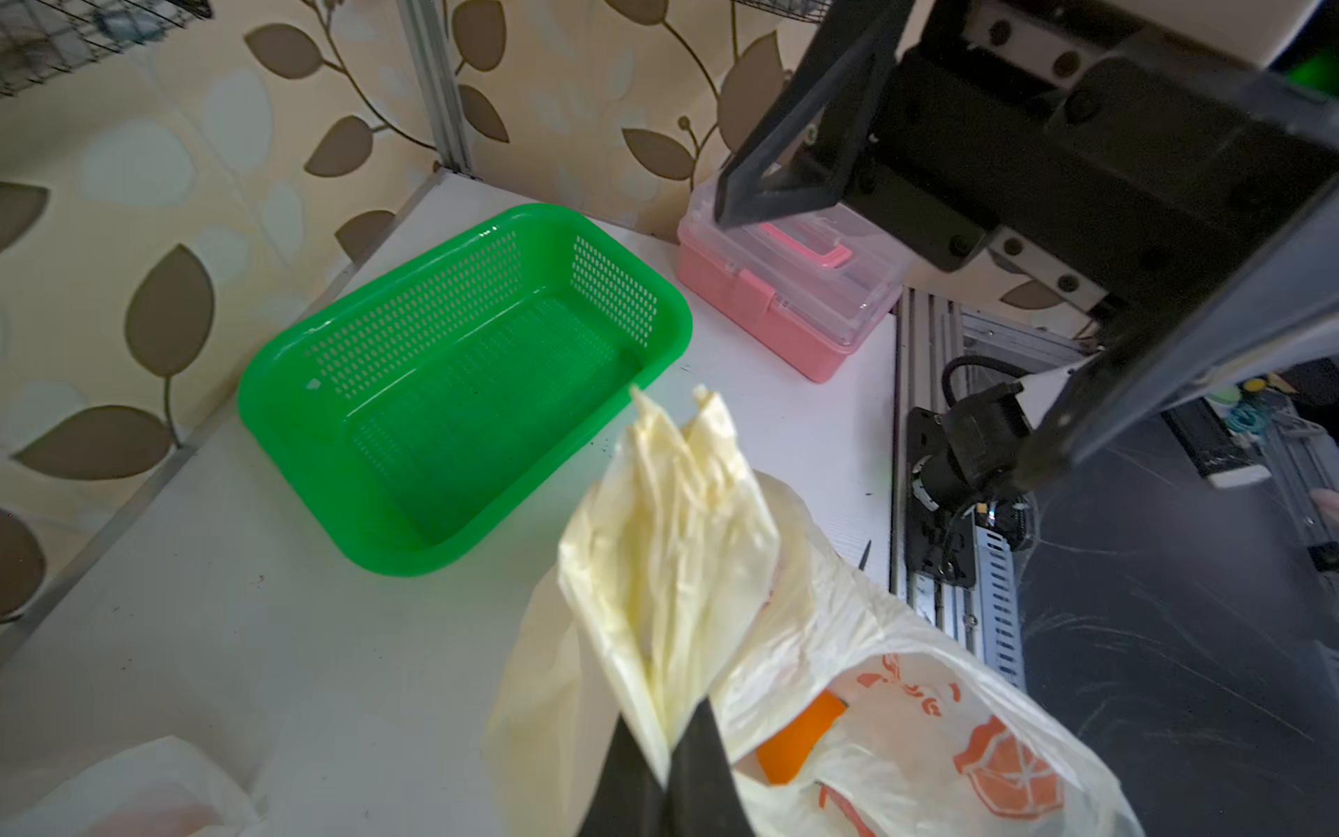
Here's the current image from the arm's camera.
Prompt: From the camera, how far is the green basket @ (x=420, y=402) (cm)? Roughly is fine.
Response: 51 cm from the camera.

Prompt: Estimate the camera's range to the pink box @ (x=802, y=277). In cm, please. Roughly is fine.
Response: Looks like 53 cm.

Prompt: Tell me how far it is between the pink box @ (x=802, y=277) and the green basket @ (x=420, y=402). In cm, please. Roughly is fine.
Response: ~44 cm

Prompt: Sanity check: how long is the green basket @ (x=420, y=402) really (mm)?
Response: Best guess, 374 mm.

